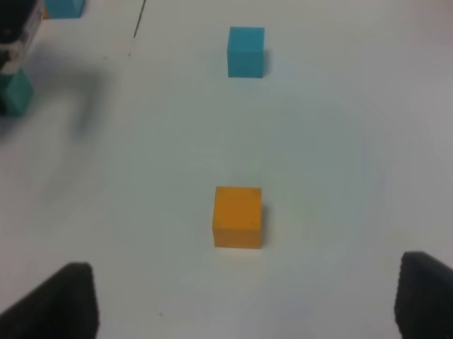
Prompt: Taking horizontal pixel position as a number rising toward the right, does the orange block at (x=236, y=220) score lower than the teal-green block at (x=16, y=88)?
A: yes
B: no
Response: B

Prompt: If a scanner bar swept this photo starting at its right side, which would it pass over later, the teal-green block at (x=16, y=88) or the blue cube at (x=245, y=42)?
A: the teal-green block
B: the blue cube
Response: A

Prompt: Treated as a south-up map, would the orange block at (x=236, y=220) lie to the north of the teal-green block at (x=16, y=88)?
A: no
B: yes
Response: B

